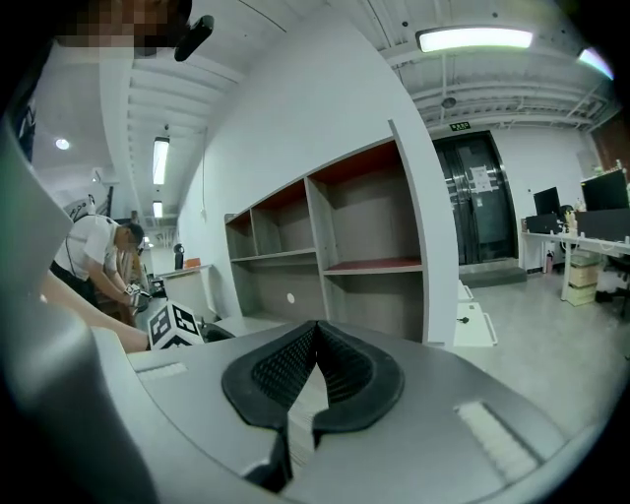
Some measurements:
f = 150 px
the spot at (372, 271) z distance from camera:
31.9 centimeters
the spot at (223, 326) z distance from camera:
65.5 centimeters
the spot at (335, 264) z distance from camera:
45.8 centimeters
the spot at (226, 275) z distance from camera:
114.6 centimeters
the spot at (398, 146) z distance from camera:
25.1 centimeters
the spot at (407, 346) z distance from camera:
6.5 centimeters
